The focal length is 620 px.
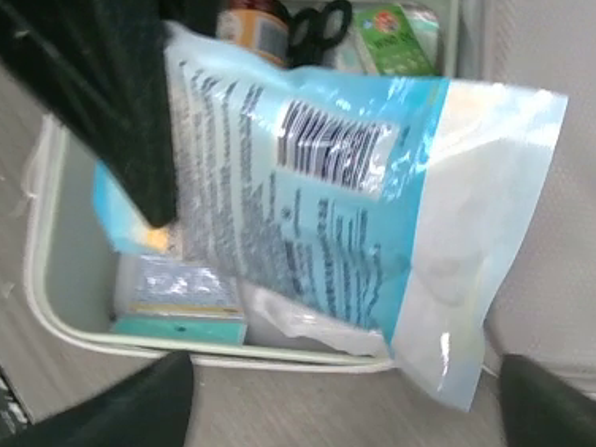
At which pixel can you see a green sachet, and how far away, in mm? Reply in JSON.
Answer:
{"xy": [395, 40], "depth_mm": 387}

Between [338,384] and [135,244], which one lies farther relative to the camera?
[338,384]

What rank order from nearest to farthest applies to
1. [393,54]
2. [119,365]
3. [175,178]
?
1. [175,178]
2. [393,54]
3. [119,365]

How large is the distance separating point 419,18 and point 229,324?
0.742 ft

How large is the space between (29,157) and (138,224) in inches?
10.41

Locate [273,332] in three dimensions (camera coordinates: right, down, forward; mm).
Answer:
(-16, 70, 400)

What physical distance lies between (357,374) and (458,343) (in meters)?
0.227

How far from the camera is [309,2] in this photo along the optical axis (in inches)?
17.25

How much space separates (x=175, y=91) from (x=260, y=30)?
220 mm

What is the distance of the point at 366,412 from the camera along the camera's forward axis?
378 millimetres

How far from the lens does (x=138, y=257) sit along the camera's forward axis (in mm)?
405

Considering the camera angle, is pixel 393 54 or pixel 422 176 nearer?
pixel 422 176

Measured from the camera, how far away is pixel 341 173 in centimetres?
16.0

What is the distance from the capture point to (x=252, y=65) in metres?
0.178

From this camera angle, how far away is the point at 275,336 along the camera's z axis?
0.400m

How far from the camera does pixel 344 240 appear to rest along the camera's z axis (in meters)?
0.168

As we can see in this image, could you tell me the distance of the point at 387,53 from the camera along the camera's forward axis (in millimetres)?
384

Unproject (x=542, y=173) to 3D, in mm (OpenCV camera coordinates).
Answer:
(58, -12, 144)
